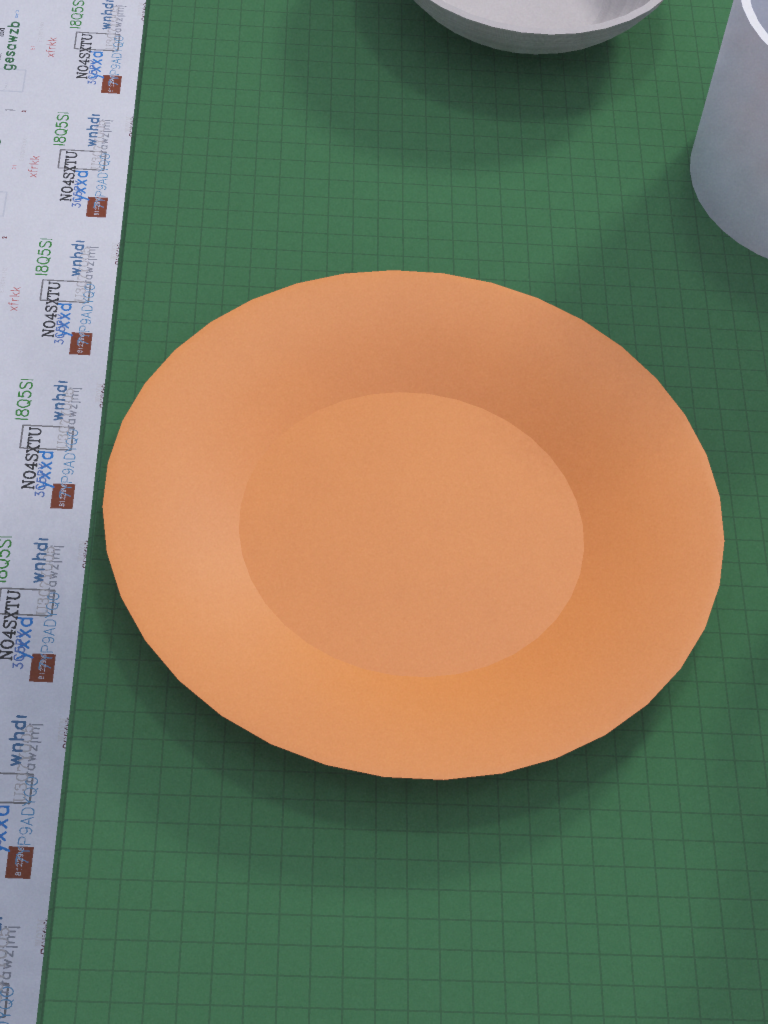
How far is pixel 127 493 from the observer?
58.4 cm

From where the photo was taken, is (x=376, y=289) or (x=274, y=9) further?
(x=274, y=9)

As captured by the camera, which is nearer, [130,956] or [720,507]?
[130,956]

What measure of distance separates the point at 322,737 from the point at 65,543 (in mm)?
1067

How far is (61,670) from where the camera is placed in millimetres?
1513

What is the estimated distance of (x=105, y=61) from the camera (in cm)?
191.0

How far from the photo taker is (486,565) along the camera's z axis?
59.3 centimetres

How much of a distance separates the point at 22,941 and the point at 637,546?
2.972 feet

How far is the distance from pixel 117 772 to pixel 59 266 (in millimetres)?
1257

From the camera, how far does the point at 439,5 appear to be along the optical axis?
2.281 feet

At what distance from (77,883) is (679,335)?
27.4cm

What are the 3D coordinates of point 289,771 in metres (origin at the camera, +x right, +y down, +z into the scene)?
(-0.027, 0.073, 0.553)

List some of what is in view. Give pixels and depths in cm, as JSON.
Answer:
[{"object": "plate", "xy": [413, 524], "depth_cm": 60.0}]

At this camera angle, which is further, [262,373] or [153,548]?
[262,373]

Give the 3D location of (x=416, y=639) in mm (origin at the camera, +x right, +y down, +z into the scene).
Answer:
(10, 38, 576)

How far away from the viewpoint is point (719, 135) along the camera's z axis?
669 mm

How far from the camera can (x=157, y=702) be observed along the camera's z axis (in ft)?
1.84

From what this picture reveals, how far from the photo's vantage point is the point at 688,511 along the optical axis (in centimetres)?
59.6
